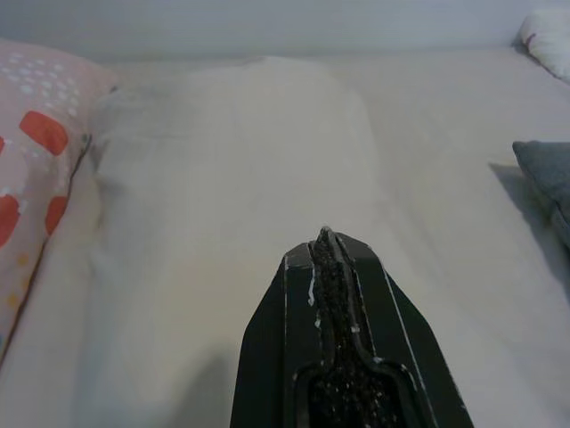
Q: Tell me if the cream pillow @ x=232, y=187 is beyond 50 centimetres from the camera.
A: no
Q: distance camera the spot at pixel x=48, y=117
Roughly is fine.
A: 51 centimetres
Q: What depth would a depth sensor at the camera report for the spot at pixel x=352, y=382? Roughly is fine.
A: 6 centimetres
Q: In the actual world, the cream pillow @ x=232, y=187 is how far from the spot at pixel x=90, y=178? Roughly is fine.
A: 36 centimetres
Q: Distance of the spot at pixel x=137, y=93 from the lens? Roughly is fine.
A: 45 centimetres
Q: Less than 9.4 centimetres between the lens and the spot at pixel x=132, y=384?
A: no
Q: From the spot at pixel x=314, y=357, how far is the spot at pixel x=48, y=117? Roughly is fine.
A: 59 centimetres
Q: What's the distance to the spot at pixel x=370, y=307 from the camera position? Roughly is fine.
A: 7 centimetres
